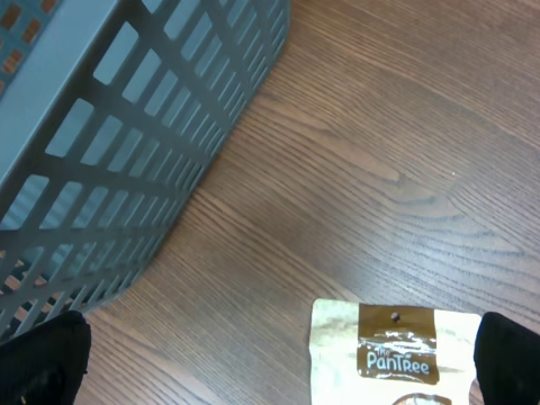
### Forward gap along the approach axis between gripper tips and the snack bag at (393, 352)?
Approximately 170mm.

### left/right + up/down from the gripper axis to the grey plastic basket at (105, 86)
Shift 73mm left and 49mm up.

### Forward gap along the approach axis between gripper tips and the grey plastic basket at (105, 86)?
Approximately 90mm.

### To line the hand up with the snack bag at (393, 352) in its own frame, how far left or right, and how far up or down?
Shift 106mm right and 198mm down.

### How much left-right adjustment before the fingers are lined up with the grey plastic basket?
Looks like 73mm left.

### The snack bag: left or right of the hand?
Right, that's it.

